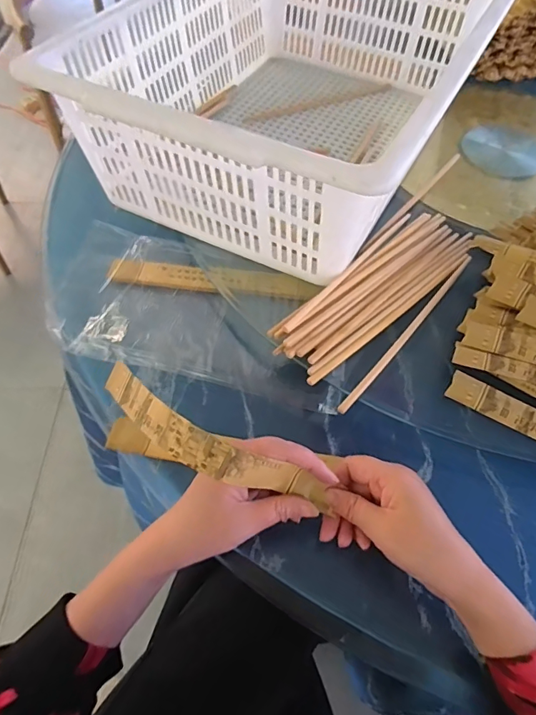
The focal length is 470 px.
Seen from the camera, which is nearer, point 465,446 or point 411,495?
point 411,495

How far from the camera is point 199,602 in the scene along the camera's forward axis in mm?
525

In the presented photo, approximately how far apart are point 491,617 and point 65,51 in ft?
2.001

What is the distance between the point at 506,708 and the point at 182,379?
369 millimetres

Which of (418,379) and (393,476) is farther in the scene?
(418,379)

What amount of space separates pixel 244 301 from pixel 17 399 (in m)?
0.943

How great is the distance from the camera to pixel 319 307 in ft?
1.528

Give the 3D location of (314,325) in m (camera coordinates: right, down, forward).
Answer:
(0.046, -0.031, 0.459)

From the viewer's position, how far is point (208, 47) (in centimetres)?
63.8

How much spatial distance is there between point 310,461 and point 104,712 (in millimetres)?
357

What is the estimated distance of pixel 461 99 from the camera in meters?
0.726

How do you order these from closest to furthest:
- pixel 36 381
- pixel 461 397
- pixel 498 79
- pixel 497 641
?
pixel 497 641 < pixel 461 397 < pixel 498 79 < pixel 36 381

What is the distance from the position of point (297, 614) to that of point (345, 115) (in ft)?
2.122

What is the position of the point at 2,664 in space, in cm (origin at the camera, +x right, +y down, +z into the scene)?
(-20.3, 23.5, 36.3)

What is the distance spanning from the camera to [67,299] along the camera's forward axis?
53.5cm

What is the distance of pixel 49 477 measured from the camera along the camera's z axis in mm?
1143

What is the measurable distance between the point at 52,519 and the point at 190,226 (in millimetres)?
883

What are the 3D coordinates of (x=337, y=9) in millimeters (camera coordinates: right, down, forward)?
(101, -507, 681)

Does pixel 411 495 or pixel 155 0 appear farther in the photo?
pixel 155 0

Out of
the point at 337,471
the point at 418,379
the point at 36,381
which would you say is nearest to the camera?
the point at 337,471

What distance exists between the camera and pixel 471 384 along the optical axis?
432 mm

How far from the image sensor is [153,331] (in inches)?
20.25

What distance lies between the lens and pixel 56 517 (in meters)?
1.113
